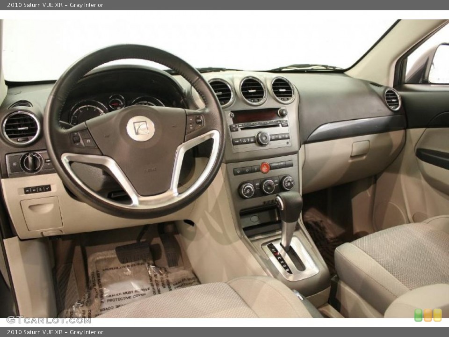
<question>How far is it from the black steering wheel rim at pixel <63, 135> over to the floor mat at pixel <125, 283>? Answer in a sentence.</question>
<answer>The black steering wheel rim at pixel <63, 135> and the floor mat at pixel <125, 283> are 0.73 metres apart.</answer>
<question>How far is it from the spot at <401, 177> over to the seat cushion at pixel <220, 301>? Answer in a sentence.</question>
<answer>The spot at <401, 177> and the seat cushion at pixel <220, 301> are 1.00 metres apart.</answer>
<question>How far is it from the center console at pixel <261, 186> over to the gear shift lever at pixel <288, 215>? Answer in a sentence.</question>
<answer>The center console at pixel <261, 186> and the gear shift lever at pixel <288, 215> are 0.15 metres apart.</answer>
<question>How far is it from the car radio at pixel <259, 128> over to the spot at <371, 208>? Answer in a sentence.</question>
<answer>The car radio at pixel <259, 128> and the spot at <371, 208> are 0.73 metres apart.</answer>
